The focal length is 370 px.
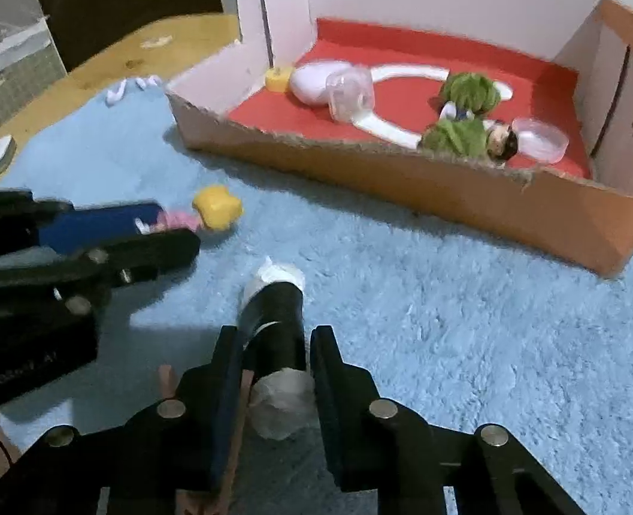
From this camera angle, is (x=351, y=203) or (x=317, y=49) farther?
(x=317, y=49)

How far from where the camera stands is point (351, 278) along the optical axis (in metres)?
0.16

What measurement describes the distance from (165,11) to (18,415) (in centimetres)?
146.5

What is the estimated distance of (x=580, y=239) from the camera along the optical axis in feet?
0.46

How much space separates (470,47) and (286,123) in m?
0.19

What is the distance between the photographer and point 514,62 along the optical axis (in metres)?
0.26

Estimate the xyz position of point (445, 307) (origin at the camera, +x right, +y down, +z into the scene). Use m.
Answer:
(0.056, 0.022, 0.151)

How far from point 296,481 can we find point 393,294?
0.09 metres

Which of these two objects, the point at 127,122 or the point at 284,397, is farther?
the point at 127,122

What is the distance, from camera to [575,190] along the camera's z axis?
11.7cm

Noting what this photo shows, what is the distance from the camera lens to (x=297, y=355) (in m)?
0.11

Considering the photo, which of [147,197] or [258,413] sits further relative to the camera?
[147,197]

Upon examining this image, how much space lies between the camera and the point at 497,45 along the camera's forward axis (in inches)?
10.16

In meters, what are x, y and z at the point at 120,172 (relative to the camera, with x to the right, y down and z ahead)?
(-0.136, -0.059, 0.227)

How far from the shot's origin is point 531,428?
115 mm

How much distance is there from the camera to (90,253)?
0.339 feet

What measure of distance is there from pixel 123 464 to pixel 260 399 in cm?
4.6

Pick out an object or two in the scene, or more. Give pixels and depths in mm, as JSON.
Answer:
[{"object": "black-and-white roll", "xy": [273, 322], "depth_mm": 116}]
